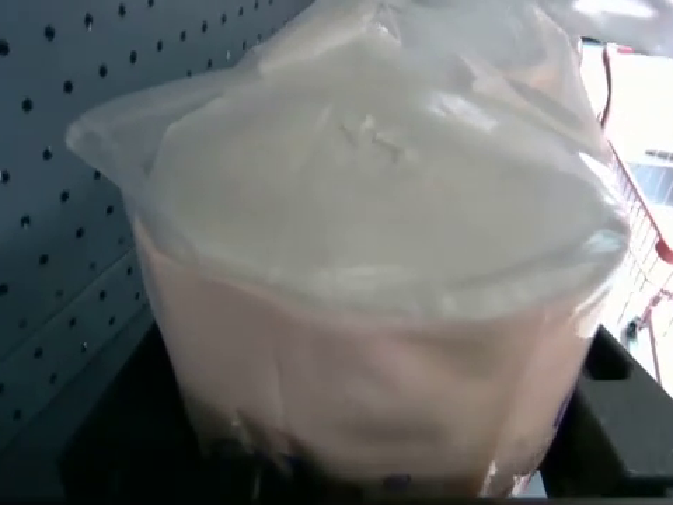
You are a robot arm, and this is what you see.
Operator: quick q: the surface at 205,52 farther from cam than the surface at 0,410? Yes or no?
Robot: Yes
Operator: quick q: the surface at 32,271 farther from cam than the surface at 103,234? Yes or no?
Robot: No
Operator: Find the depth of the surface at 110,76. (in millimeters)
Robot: 253
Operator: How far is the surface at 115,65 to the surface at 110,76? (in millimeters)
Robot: 8
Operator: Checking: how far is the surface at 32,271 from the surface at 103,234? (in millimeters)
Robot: 47
